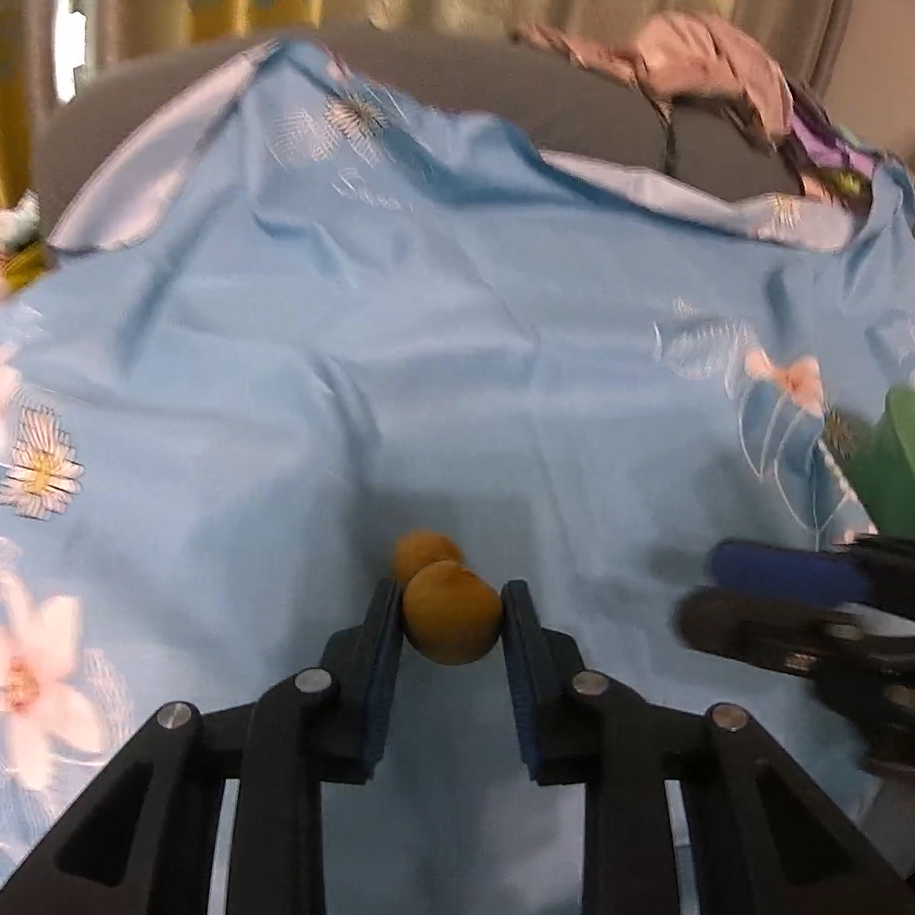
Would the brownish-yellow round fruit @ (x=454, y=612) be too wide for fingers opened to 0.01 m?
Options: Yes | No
Yes
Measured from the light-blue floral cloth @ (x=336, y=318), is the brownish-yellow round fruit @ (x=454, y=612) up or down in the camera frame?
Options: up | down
down
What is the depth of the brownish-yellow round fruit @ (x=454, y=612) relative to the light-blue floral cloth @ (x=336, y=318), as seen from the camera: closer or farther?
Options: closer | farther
closer
